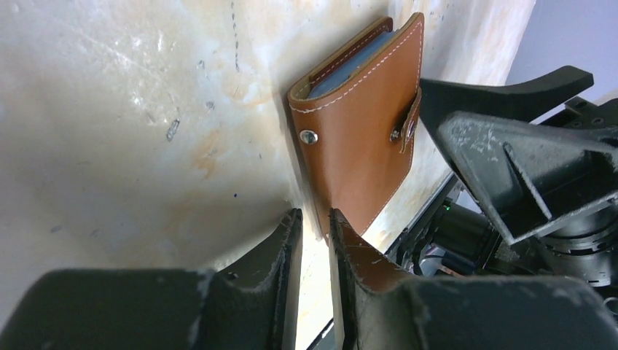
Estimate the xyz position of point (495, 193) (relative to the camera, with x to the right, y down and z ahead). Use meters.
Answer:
(0.098, 0.010, 0.169)

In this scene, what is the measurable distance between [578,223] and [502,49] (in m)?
0.273

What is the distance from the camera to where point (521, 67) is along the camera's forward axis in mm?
530

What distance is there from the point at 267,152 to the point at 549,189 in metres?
0.154

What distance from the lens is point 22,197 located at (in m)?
0.065

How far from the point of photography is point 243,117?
103 millimetres

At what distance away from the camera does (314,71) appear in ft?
0.385

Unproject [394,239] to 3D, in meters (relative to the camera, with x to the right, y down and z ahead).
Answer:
(0.085, 0.068, 0.332)

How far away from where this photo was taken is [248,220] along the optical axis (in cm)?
12.6

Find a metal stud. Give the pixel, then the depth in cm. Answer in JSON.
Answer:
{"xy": [309, 136], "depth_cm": 11.7}

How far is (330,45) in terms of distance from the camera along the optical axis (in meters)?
0.123

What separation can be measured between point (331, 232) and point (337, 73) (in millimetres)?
62

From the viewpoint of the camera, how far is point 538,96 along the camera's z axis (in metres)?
0.201

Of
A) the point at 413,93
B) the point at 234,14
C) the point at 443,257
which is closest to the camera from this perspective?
the point at 234,14

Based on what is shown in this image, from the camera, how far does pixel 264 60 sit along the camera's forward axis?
0.100m

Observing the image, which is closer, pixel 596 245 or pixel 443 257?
pixel 596 245

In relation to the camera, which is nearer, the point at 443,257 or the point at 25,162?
the point at 25,162

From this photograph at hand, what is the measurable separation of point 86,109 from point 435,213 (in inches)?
15.06

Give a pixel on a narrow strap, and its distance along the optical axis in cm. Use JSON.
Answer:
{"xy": [409, 127], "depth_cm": 17.1}
